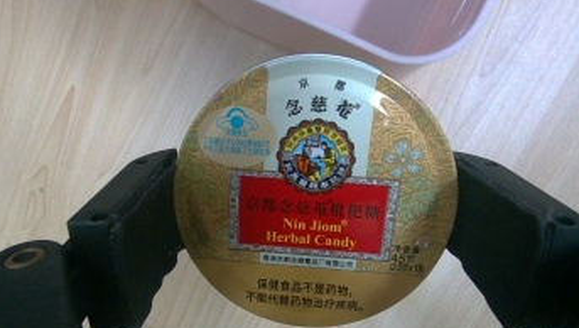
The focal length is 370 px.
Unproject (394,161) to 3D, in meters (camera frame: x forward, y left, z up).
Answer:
(0.083, -0.024, 0.001)

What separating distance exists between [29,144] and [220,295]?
20.6cm

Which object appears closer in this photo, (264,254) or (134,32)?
(264,254)

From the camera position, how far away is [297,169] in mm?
84

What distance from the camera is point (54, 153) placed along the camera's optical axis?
300mm

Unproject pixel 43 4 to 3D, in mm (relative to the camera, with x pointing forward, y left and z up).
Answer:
(288, 200, 130)

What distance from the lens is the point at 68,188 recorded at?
0.302 meters

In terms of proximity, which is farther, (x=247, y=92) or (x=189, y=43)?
(x=189, y=43)

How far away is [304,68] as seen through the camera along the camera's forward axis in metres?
0.079

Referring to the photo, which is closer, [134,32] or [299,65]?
[299,65]

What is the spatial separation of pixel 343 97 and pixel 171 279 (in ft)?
0.875

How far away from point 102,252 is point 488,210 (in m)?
0.078

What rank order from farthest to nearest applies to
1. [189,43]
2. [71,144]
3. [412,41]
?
1. [71,144]
2. [189,43]
3. [412,41]

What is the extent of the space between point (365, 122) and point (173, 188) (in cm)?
4.8

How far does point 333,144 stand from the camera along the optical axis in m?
0.082

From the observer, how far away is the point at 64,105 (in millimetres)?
294

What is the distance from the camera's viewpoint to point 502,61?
0.809ft

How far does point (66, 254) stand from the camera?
0.215 ft

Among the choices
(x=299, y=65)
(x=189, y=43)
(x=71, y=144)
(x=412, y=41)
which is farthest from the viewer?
(x=71, y=144)

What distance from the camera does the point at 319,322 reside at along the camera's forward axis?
0.093 m

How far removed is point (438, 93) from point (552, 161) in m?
0.087

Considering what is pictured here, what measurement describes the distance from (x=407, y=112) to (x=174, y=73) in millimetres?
236

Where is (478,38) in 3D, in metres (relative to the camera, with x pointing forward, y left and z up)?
(0.247, -0.126, 0.084)
